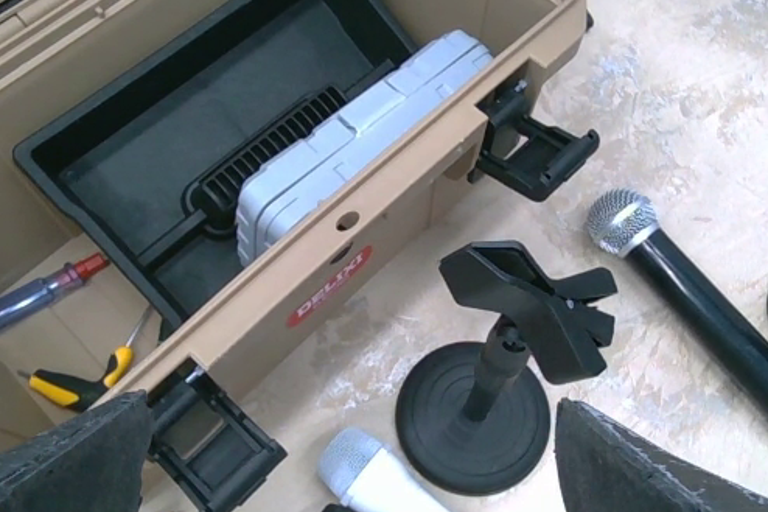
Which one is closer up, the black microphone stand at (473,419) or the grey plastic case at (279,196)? In the comparison between the black microphone stand at (473,419) and the grey plastic case at (279,196), the closer to the camera is the grey plastic case.
